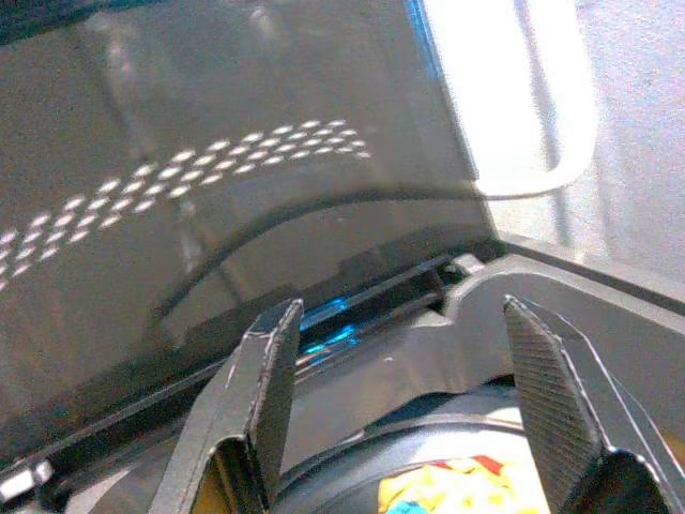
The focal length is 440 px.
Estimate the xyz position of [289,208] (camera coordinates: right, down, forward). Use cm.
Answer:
(-4.2, -3.4, 31.6)

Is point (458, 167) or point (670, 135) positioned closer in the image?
point (458, 167)

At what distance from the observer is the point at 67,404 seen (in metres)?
0.283

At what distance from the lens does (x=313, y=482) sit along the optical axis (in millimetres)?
377

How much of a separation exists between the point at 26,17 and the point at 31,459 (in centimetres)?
25.8

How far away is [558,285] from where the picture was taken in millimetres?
298

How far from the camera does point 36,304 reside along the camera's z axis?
26.5 cm

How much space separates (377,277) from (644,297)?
181mm

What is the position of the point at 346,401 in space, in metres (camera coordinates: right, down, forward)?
(0.000, 0.113, 0.332)

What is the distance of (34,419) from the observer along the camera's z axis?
0.275m

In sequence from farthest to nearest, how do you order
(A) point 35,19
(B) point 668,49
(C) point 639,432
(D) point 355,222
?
1. (B) point 668,49
2. (D) point 355,222
3. (A) point 35,19
4. (C) point 639,432

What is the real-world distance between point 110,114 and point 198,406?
0.245m

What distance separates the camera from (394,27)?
0.308 m

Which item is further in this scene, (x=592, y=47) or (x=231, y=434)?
(x=592, y=47)

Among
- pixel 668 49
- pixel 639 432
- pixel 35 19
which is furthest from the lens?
pixel 668 49

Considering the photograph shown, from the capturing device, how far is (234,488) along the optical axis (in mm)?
70

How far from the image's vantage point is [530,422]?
0.095 meters

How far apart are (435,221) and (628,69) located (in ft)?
1.358

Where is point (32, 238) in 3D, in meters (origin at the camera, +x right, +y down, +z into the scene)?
(-0.187, -0.009, 0.256)

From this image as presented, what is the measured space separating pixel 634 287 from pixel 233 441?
0.882 feet

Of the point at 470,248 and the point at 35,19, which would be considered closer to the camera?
the point at 35,19

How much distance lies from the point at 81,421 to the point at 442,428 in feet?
0.941

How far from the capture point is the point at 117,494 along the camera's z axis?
26.6 centimetres
